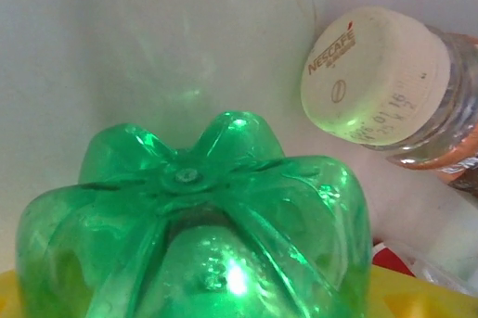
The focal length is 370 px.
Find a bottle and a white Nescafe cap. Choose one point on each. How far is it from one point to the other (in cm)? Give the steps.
Bottle: pixel (395, 86), depth ≈ 8.0 cm
White Nescafe cap: pixel (375, 75), depth ≈ 8.1 cm
Offset across the image ≈ 0.5 cm
Depth offset = 8.1 - 8.0 = 0.1 cm
Straight-line distance = √(offset across the image² + depth offset²) = √(0.5² + 0.1²) = 0.5 cm
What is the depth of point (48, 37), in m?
0.07
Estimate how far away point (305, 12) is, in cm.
9.5
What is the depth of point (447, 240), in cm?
17.1
